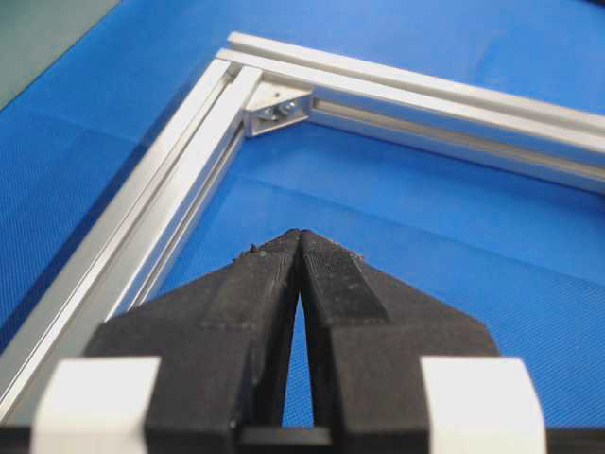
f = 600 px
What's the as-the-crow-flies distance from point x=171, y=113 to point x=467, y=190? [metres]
0.174
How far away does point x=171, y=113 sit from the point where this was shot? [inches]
13.9
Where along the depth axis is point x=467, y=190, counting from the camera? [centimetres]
31.5
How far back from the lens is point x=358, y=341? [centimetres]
7.1
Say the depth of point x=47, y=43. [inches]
15.5
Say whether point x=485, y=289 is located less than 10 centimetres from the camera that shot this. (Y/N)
N.
